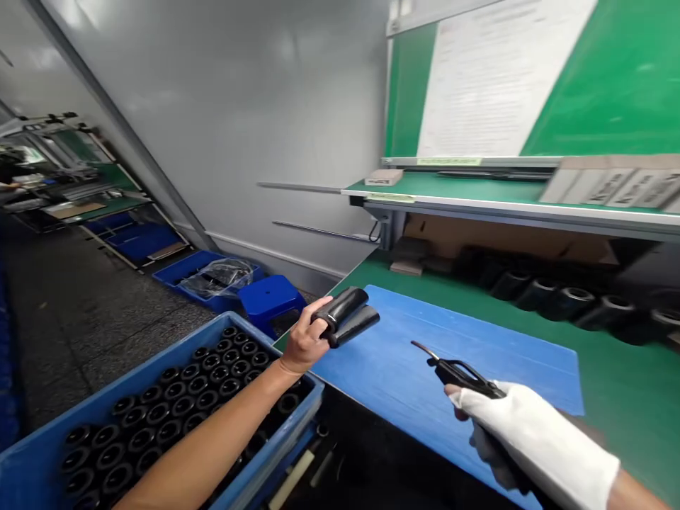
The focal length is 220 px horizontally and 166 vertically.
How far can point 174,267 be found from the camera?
2132 millimetres

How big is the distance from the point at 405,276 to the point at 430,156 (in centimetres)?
46.5

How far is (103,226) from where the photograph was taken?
8.011 ft

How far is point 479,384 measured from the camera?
22.4cm

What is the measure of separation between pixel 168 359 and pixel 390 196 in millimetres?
811

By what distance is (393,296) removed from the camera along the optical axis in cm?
68.4

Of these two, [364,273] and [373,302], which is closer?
[373,302]

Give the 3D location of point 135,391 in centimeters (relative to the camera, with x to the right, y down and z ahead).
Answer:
(-52.3, 46.3, 52.1)

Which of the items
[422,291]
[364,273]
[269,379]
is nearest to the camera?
[269,379]

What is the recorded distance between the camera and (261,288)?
4.153 ft

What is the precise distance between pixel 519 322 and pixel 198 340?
2.943ft

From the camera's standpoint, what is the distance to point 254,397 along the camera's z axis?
0.319m

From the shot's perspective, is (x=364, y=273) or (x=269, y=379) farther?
(x=364, y=273)

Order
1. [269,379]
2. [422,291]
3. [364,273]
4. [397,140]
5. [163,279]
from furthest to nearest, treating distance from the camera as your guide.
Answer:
[163,279], [364,273], [422,291], [397,140], [269,379]

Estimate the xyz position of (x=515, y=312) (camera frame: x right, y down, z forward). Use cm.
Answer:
(47.4, 20.7, 63.7)

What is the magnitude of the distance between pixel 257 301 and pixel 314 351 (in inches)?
35.83

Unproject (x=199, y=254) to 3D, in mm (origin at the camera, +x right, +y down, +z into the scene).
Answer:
(-1499, -9, 2228)

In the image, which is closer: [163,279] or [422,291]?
[422,291]

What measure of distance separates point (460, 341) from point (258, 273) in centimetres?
157.4

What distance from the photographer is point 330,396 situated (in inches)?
31.60

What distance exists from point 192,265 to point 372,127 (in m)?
2.270

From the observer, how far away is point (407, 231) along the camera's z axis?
84.7 cm

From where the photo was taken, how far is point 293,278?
158.1cm
